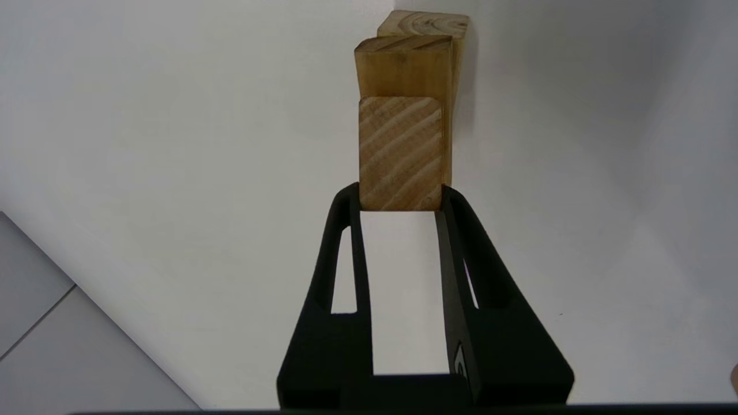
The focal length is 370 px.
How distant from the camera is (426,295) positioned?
258 mm

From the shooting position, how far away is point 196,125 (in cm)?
20.4

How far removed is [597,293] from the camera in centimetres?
21.7

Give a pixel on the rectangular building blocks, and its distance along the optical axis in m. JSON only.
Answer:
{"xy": [404, 65], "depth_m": 0.102}

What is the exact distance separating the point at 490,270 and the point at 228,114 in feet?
0.530

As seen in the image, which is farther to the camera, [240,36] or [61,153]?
[61,153]

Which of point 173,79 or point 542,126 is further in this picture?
point 173,79

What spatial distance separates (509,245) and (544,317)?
0.071 m

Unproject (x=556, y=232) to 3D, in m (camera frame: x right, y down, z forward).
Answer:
(0.096, 0.011, 0.195)

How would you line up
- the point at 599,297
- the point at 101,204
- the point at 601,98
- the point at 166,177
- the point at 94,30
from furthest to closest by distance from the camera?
the point at 101,204 → the point at 166,177 → the point at 599,297 → the point at 94,30 → the point at 601,98

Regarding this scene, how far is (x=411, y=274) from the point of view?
247 mm

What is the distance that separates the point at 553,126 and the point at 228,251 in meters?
0.232

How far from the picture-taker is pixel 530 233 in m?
0.199

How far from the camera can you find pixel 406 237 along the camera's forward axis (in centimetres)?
22.4

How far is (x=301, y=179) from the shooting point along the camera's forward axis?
213 millimetres

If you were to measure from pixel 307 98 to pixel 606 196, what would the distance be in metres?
0.148

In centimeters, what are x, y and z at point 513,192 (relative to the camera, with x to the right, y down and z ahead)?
(6.9, -1.0, 18.4)

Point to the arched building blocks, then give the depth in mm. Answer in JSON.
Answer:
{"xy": [426, 23], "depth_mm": 132}

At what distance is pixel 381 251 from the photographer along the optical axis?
0.780 ft
